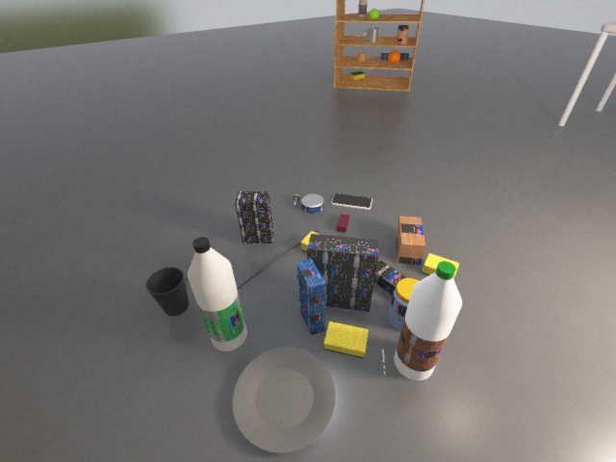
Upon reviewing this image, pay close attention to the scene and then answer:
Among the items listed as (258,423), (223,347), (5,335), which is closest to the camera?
(258,423)

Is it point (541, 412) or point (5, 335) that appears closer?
point (541, 412)

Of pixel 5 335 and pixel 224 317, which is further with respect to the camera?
pixel 5 335

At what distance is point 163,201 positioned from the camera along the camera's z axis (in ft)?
4.234

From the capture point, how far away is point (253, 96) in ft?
7.357

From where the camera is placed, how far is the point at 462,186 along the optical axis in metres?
1.325

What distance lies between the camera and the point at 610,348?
0.774 meters

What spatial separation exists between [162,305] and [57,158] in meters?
1.260

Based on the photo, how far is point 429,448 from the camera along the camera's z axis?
627 millimetres

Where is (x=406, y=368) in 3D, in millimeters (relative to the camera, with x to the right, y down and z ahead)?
(213, 296, 715)

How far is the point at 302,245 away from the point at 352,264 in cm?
29.8

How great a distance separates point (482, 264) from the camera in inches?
39.08

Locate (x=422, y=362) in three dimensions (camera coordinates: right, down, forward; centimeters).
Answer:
(23.4, 26.9, 67.8)

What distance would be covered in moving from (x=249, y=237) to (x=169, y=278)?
0.923 ft

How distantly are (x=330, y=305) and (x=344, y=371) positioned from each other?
0.587 feet

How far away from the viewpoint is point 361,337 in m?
0.779

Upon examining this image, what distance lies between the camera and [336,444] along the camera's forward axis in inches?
25.04

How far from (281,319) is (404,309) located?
1.019ft

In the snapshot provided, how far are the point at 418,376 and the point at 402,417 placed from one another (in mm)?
90

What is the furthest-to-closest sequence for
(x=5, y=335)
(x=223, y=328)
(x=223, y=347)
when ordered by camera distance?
(x=5, y=335)
(x=223, y=347)
(x=223, y=328)

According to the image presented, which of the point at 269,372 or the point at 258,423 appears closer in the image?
the point at 258,423

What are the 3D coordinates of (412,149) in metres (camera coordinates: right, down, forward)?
(0.500, -0.389, 1.583)

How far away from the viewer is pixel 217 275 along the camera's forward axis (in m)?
0.647
